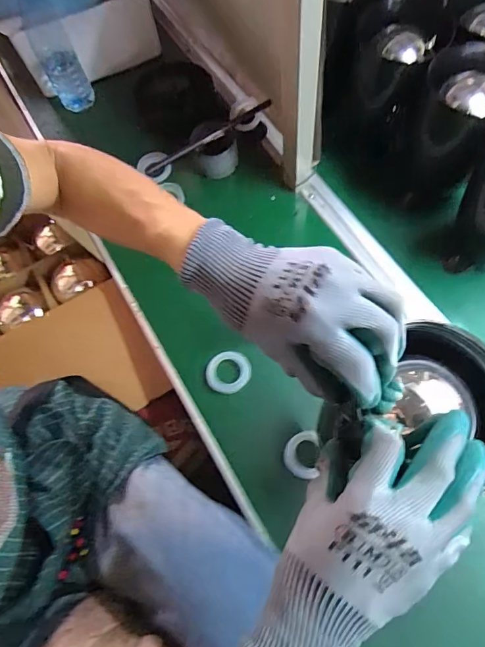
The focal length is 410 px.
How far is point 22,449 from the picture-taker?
1.458 ft

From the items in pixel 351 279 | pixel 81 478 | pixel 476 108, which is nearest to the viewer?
pixel 351 279

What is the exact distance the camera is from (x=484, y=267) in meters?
0.61

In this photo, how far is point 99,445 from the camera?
0.49 meters

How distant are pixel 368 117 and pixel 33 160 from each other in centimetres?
51.9

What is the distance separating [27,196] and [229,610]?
391 millimetres

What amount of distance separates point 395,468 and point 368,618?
0.279ft

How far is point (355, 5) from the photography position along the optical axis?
60.7 cm

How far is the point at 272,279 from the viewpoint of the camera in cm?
27.2

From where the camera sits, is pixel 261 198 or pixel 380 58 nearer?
pixel 380 58

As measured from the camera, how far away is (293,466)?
523 mm

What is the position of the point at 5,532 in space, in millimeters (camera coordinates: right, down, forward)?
(-197, 174, 352)

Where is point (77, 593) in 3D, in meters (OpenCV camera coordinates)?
(-0.185, 0.306, 0.469)

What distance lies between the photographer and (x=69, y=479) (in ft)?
1.45

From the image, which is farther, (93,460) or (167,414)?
(167,414)

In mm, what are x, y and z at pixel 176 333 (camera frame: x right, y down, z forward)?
(-111, 17, 714)

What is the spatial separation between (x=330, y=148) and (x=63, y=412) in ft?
1.90

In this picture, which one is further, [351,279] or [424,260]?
[424,260]

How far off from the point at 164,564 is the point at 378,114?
0.68 m

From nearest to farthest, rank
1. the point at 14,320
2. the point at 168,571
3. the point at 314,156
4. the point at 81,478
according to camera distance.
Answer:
the point at 168,571 < the point at 81,478 < the point at 314,156 < the point at 14,320

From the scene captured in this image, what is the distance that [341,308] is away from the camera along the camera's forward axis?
25.4cm

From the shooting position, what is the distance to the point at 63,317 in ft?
2.40

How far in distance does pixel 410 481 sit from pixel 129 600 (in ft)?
1.26
